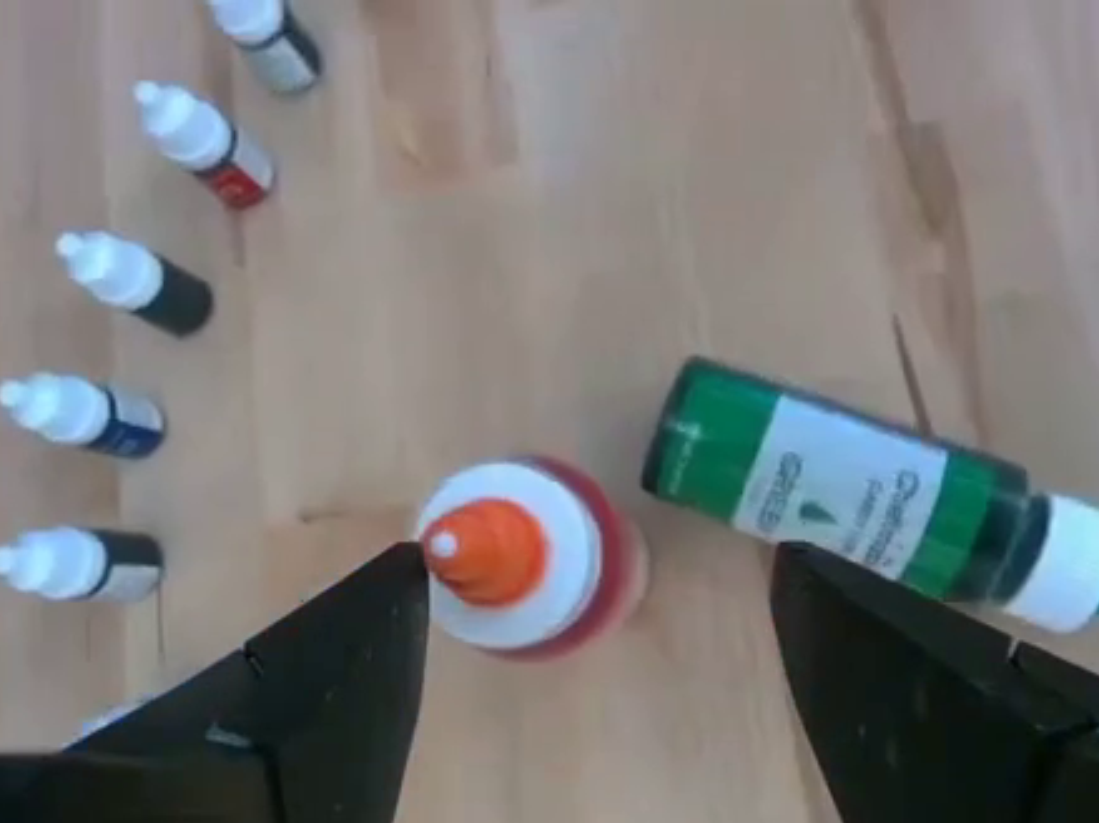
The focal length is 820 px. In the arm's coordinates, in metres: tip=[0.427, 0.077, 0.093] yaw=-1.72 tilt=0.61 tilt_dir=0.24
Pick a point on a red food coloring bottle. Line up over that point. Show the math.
Red food coloring bottle: at (540, 583)
Going straight down, the gripper lands at: (687, 602)
Gap right in the picture ≈ -0.012 m
Gap up in the picture ≈ 0.001 m
Picture right, in the arm's axes = (cos(yaw), sin(yaw)) = (cos(-1.72), sin(-1.72)) = (-0.149, -0.989)
Picture up, in the arm's axes = (-sin(yaw), cos(yaw)) = (0.989, -0.149)
Move = gap right × picture right + gap up × picture up = -0.012 × (-0.149, -0.989) + 0.001 × (0.989, -0.149) = (0.003, 0.012) m
Target = tip + move = (0.427, 0.077) + (0.003, 0.012) = (0.430, 0.089) m
Length of the move = √(0.003² + 0.012²) = 0.012 m
Lined up already (within 0.02 m)? 0.012 < 0.02, so yes
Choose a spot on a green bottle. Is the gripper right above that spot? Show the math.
Green bottle: at (884, 510)
Going straight down, the gripper lands at: (687, 602)
Gap right in the picture ≈ 0.043 m
Gap up in the picture ≈ 0.018 m
Picture right, in the arm's axes = (cos(yaw), sin(yaw)) = (cos(-1.72), sin(-1.72)) = (-0.149, -0.989)
Picture up, in the arm's axes = (-sin(yaw), cos(yaw)) = (0.989, -0.149)
Move = gap right × picture right + gap up × picture up = 0.043 × (-0.149, -0.989) + 0.018 × (0.989, -0.149) = (0.011, -0.045) m
Target = tip + move = (0.427, 0.077) + (0.011, -0.045) = (0.438, 0.032) m
Length of the move = √(0.011² + (-0.045)²) = 0.046 m
Lined up (within 0.02 m)? 0.046 ≥ 0.02, so no
